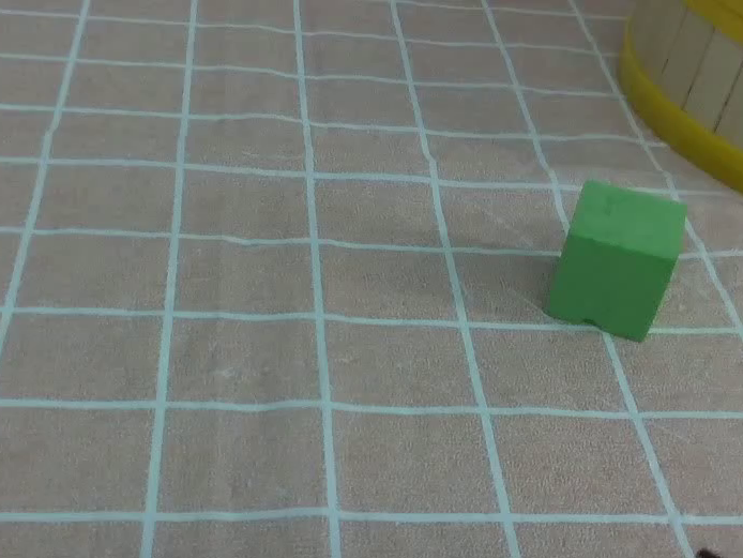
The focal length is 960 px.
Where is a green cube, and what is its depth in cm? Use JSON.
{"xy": [618, 259], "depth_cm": 30.3}
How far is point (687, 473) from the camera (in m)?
0.282
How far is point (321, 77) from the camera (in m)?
0.421
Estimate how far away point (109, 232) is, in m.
0.326
